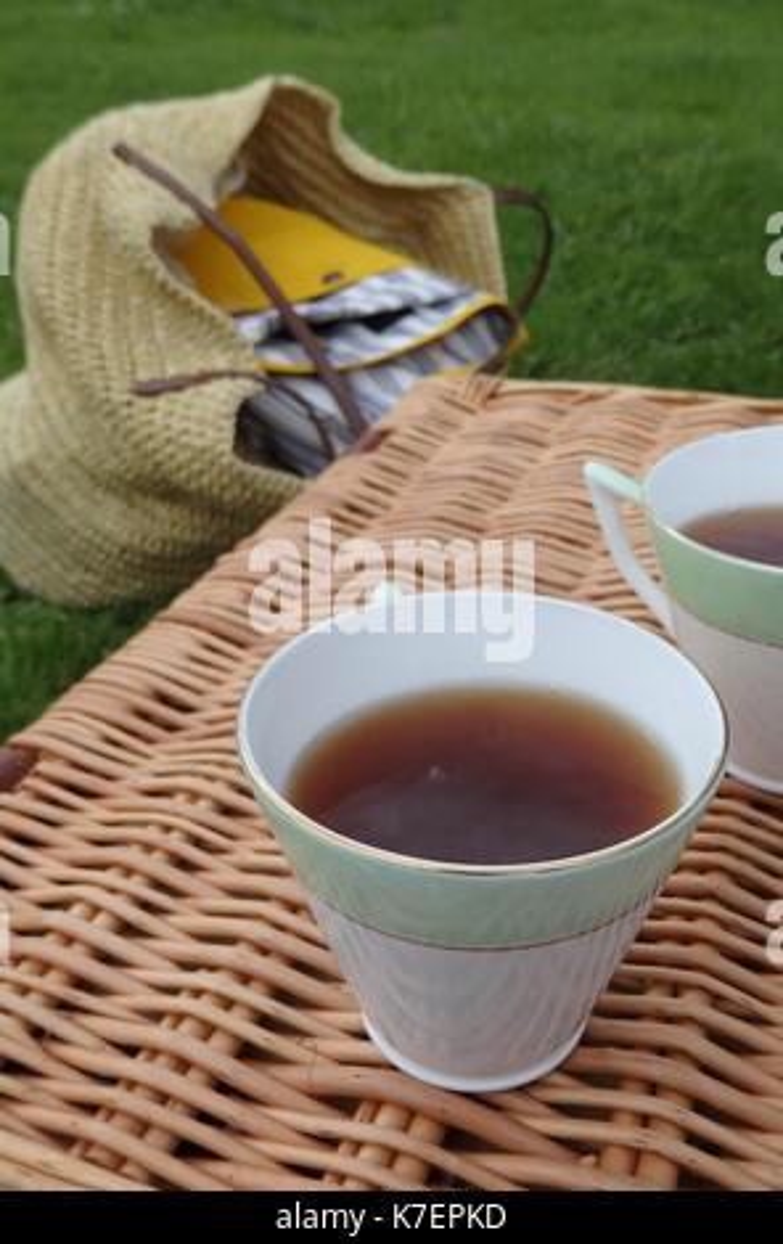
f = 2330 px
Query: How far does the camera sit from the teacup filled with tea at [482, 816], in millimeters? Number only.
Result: 470
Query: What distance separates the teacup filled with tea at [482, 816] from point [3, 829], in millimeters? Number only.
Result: 141
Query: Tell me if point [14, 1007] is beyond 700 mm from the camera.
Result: nope
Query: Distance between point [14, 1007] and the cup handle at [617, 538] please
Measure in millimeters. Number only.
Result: 190
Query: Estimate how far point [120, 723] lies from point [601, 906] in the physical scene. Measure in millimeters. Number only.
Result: 187
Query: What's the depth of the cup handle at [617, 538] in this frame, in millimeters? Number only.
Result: 581
